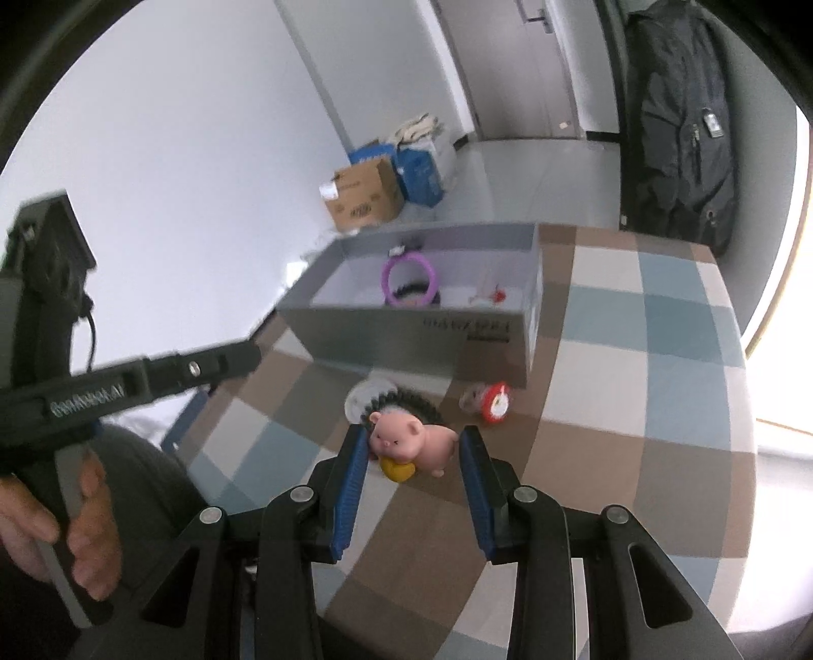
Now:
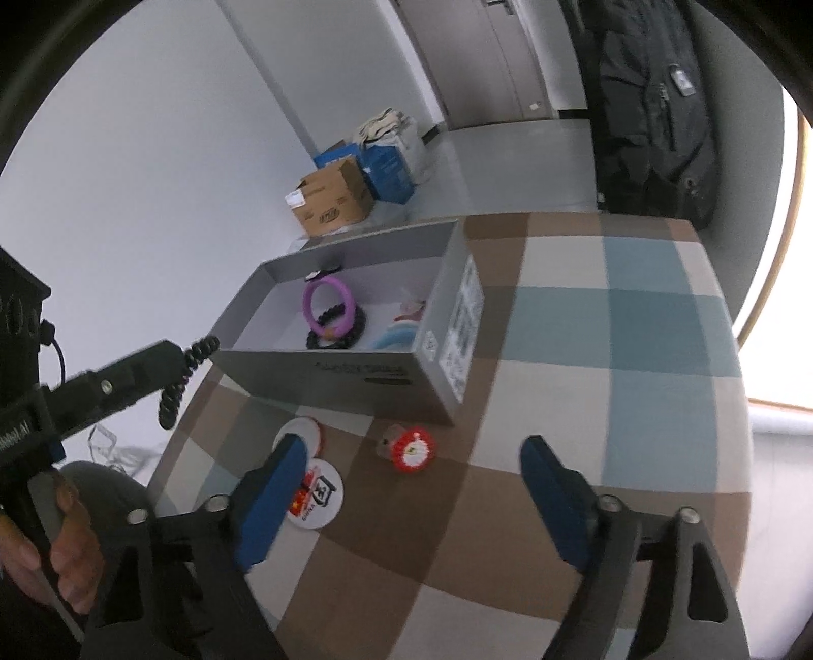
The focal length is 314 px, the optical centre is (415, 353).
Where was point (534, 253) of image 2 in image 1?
[582, 259]
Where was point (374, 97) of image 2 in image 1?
[410, 101]
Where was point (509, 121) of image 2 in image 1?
[538, 137]
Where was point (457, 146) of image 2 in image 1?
[484, 157]
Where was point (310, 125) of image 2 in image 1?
[347, 121]
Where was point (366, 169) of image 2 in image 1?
[400, 170]
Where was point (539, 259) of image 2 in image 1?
[587, 264]
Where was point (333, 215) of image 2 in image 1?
[364, 210]
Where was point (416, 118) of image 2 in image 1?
[449, 125]
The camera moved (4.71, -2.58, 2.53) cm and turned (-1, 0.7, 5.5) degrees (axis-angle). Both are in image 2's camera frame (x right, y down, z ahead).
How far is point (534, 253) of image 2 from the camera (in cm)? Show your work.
Same point in image 1: (582, 259)
Lens distortion: too large to triangulate
Depth by eye ≈ 21.7 cm
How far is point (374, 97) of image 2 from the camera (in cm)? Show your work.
Same point in image 1: (410, 101)
Lens distortion: too large to triangulate
Depth by eye ≈ 138.0 cm
